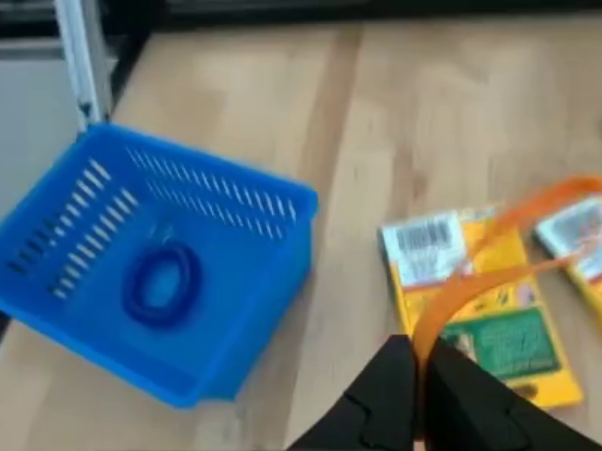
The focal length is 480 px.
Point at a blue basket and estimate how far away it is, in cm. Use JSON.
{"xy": [208, 245], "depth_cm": 28.7}
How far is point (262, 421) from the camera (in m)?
0.236
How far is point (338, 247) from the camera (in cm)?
27.7
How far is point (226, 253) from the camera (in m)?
0.283
